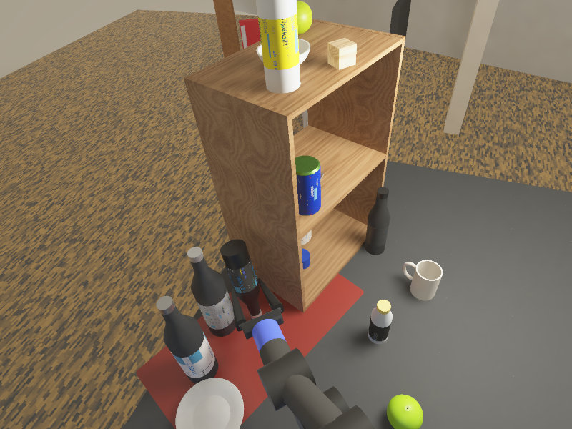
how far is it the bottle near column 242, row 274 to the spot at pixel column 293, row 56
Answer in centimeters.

48 centimetres

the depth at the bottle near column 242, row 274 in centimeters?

83 centimetres

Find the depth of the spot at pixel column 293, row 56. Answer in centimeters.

58 centimetres

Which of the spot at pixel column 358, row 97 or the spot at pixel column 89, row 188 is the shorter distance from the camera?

the spot at pixel column 358, row 97

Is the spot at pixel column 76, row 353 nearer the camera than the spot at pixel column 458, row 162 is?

yes

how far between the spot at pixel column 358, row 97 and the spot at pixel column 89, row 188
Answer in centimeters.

236 centimetres

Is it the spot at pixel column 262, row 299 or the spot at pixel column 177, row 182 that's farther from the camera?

the spot at pixel column 177, row 182

